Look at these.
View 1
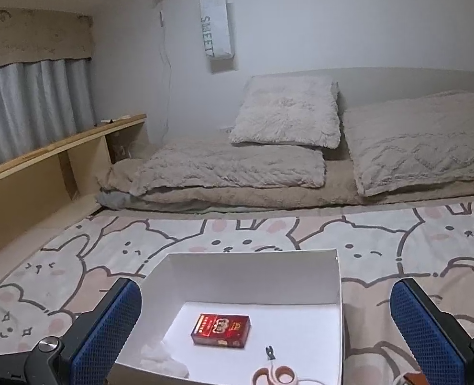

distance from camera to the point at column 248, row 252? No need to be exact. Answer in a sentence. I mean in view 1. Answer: The depth of the point at column 248, row 252 is 19 inches.
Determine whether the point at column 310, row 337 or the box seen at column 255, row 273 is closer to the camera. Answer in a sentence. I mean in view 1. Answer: Looking at the point at column 310, row 337 and the box seen at column 255, row 273, what sits nearer the lens is the point at column 310, row 337.
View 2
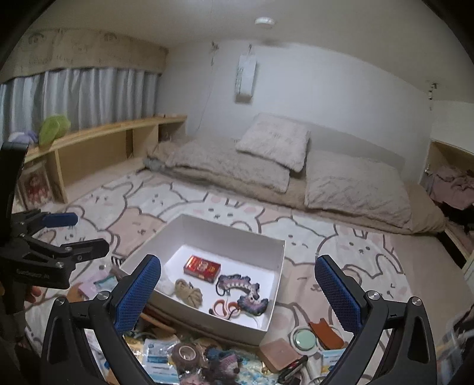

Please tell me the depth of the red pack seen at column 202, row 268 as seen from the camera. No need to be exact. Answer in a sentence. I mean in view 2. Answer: The distance between the lens and the red pack seen at column 202, row 268 is 18 inches.
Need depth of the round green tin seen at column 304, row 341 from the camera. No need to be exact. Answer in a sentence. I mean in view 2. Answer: The estimated depth of the round green tin seen at column 304, row 341 from the camera is 12 inches.
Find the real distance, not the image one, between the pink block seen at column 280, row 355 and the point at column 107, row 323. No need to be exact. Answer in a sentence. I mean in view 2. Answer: Going straight from the pink block seen at column 280, row 355 to the point at column 107, row 323 covers 13 inches.
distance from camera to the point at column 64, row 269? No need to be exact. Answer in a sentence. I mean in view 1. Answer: The depth of the point at column 64, row 269 is 27 inches.
